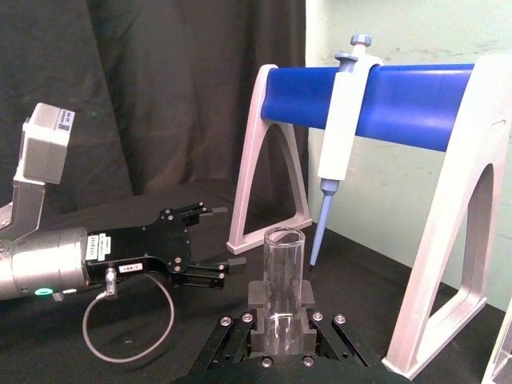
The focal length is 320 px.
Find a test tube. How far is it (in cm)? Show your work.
Position in the image: (283, 246)
Endpoints: (264, 290), (300, 291)
Apparent span = sqrt((300 - 264)**2 + (291 - 290)**2) = 36 px
Physical span ~ 1.6 cm
Distance from the camera = focal length * physical span / apparent span = 320 * 1.6 / 36 = 14.2 cm
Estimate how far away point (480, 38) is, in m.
0.55
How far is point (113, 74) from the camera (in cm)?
63.7
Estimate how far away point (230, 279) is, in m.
0.44
